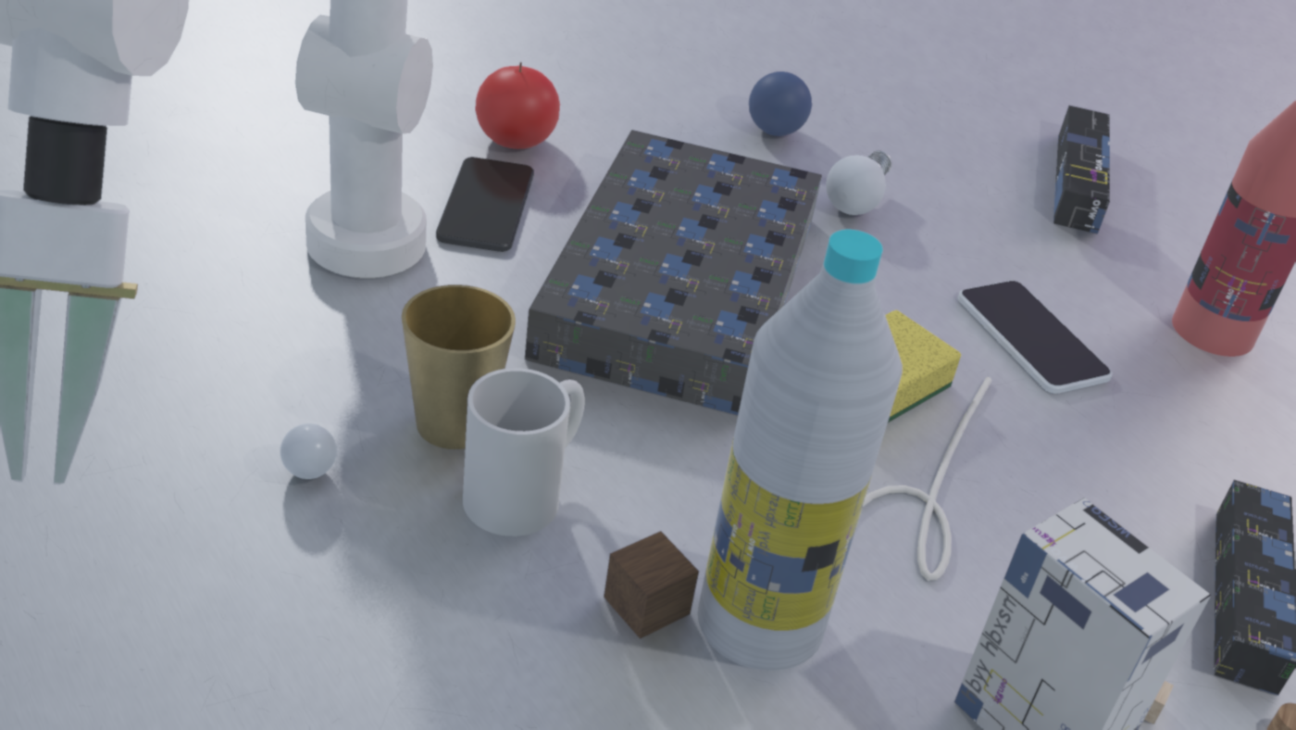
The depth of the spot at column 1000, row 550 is 105.7 centimetres.
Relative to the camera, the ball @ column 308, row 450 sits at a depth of 100.3 centimetres.
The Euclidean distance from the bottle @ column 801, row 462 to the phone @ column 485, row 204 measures 58.9 centimetres.
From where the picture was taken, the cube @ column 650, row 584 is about 93.1 centimetres away.
